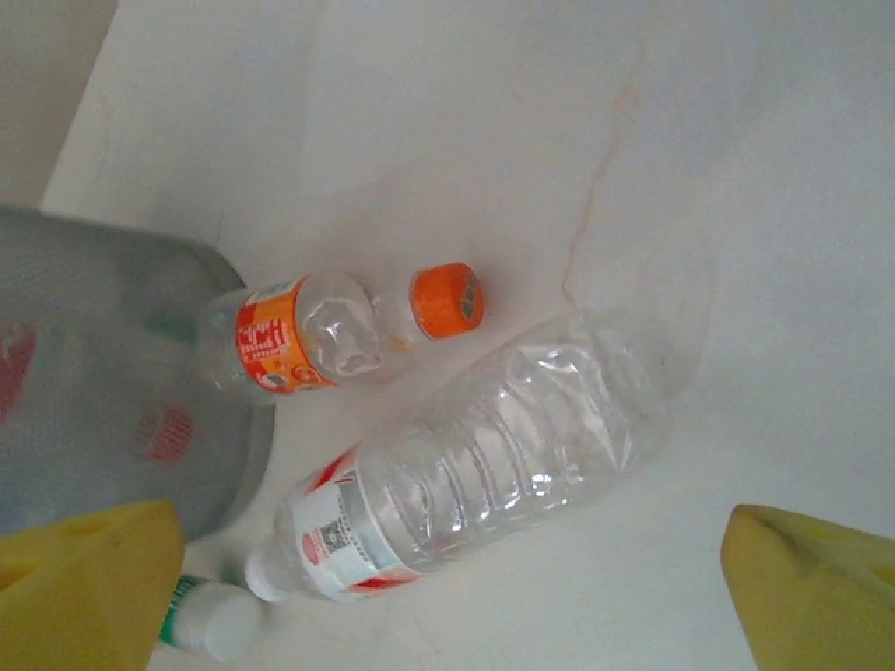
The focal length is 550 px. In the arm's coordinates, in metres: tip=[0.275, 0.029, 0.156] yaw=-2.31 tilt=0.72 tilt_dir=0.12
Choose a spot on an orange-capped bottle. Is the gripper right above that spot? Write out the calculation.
Orange-capped bottle: pixel (337, 329)
Going straight down, the gripper lands at: (622, 434)
Error right in the picture ≈ -0.117 m
Error up in the picture ≈ 0.033 m
Picture right, in the arm's axes = (cos(yaw), sin(yaw)) = (cos(-2.31), sin(-2.31)) = (-0.674, -0.739)
Picture up, in the arm's axes = (-sin(yaw), cos(yaw)) = (0.739, -0.674)
Move = error right × picture right + error up × picture up = -0.117 × (-0.674, -0.739) + 0.033 × (0.739, -0.674) = (0.103, 0.064) m
New position = tip + move = (0.275, 0.029) + (0.103, 0.064) = (0.378, 0.093) m
Length of the move = √(0.103² + 0.064²) = 0.121 m
Lined up (within 0.02 m)? 0.121 ≥ 0.02, so no
